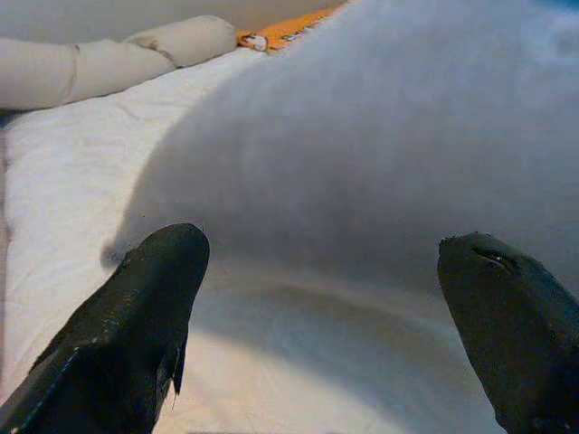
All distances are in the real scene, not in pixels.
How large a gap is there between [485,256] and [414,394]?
254 millimetres

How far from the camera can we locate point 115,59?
0.918 m

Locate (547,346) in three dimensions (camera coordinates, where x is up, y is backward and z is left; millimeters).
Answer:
(-22, -64, -44)

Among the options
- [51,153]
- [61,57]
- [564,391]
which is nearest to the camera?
[564,391]

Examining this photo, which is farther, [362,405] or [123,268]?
[362,405]

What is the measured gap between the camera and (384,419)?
0.283 meters

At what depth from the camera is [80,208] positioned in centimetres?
53.8

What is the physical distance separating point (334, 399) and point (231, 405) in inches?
3.26

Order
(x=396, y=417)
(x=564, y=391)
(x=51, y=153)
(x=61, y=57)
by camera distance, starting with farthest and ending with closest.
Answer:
(x=61, y=57) > (x=51, y=153) > (x=396, y=417) > (x=564, y=391)

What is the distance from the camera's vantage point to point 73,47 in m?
0.905

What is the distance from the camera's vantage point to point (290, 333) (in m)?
0.342

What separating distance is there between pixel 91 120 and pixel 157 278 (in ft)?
2.842

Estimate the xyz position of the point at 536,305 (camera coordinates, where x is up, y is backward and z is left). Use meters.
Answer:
(-0.016, -0.067, -0.045)

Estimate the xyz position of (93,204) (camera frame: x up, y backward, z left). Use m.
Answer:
(0.022, -0.543, 0.292)

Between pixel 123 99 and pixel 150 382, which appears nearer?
pixel 150 382

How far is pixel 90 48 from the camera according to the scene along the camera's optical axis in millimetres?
913

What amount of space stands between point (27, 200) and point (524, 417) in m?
0.681

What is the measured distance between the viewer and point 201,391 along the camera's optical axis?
0.308 metres

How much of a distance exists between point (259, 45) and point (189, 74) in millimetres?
232

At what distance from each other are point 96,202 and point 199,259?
52.4 cm

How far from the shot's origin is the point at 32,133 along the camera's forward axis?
2.579 ft

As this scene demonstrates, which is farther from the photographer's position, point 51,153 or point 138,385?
point 51,153

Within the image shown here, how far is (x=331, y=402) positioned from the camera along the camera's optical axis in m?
0.292
